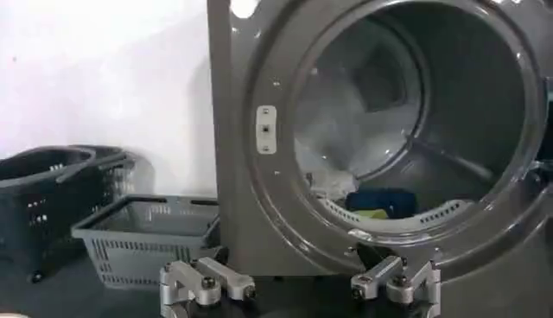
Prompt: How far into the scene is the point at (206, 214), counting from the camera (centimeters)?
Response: Approximately 12.4 centimeters

